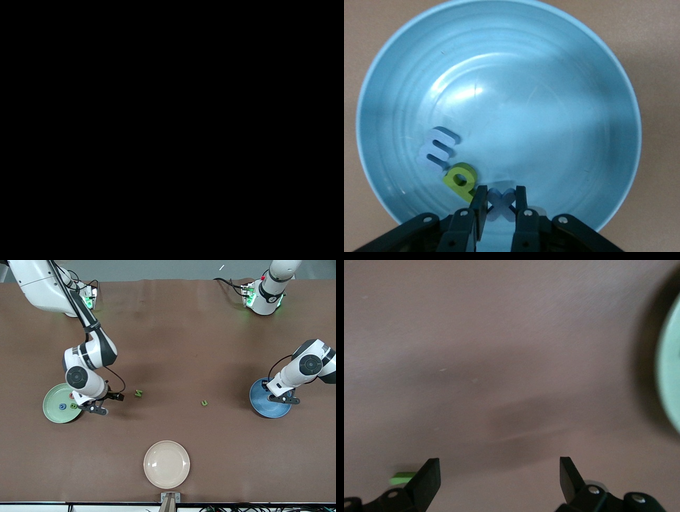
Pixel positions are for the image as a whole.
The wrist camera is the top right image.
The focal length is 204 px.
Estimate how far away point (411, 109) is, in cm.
15.9
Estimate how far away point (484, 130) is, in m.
0.16
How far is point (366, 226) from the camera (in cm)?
19.8
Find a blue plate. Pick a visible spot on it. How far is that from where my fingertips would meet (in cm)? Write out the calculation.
Where the fingertips would meet: pixel (500, 205), depth: about 16.4 cm
Blue plate: pixel (554, 105), depth: about 15.4 cm
Forward = object depth - fingertip depth = 15.4 - 16.4 = -1.0 cm
Right of the fingertips: about 4.1 cm
Down from the fingertips: about -8.0 cm
Distance = sqrt(forward^2 + right^2 + down^2) = sqrt((-1.0)^2 + 4.1^2 + (-8.0)^2) = 9.0 cm
